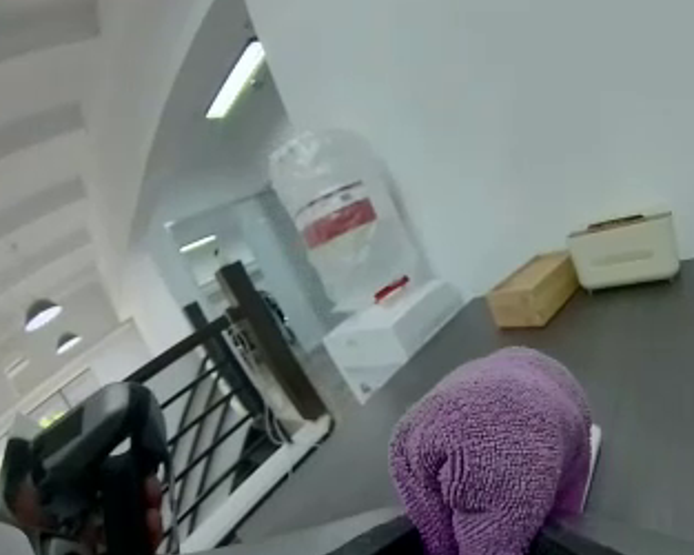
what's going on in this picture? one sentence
A tilted wrist-camera view shows a bunched-up purple towel close to the lens over a dark counter, with a wooden box, a cream toaster-like appliance, a big clear water bottle on a white base and a black railing behind.
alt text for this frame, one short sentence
A purple cloth in front of a tilted view of a dark tabletop, with a water dispenser and a toaster behind.
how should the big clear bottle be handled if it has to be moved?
Two hands, keep it upright
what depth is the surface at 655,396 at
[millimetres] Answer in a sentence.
The camera is separated from the surface at 655,396 by 240 mm.
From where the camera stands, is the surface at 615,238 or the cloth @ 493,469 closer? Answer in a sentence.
Comparing how far the surface at 615,238 and the cloth @ 493,469 are from the camera, the nearer is the cloth @ 493,469.
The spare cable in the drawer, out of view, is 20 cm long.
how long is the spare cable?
20 cm
